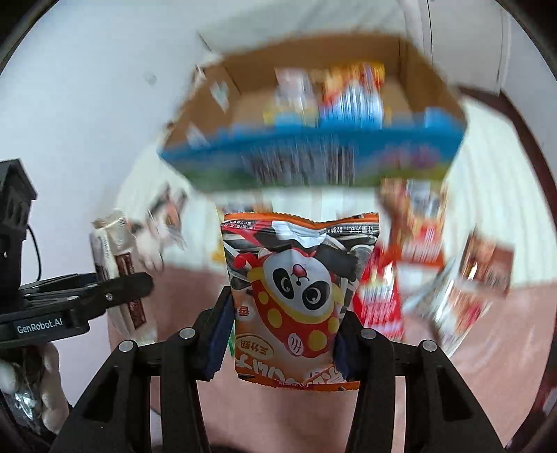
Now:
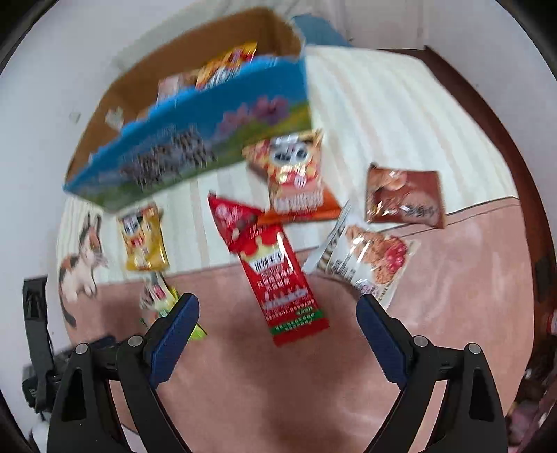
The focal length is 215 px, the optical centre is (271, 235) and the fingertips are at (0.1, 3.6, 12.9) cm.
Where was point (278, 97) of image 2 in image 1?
[435, 148]
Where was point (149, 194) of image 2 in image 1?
[258, 187]
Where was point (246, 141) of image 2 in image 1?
[387, 174]
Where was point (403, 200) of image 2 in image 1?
[488, 268]
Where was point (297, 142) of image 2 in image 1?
[431, 192]
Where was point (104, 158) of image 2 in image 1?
[237, 143]
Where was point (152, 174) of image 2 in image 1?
[279, 172]
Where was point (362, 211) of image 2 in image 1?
[458, 269]
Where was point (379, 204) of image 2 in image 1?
[472, 268]
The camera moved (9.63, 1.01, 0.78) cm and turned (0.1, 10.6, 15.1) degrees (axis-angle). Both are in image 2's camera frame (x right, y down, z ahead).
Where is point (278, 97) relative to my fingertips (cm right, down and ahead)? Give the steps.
In image 1: (435, 148)
Lens distortion: too large to triangulate
Depth by eye: about 16.1 cm
Right of the camera: about 0.6 cm
Down from the camera: about -12.1 cm
Offset = (right, down, depth) - fingertips = (0.6, -12.1, 16.1) - (0.1, 3.6, 12.9) = (0.5, -15.7, 3.2) cm
Would the fingertips close on that exact spot? no
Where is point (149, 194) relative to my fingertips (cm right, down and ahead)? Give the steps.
In image 1: (258, 187)
Lens distortion: too large to triangulate
Depth by eye: about 28.4 cm
Right of the camera: about -18.5 cm
Down from the camera: about -6.1 cm
Offset = (right, down, depth) - fingertips = (-18.5, -6.1, 28.4) - (0.1, 3.6, 12.9) = (-18.6, -9.7, 15.5) cm
Would the fingertips close on that exact spot? no
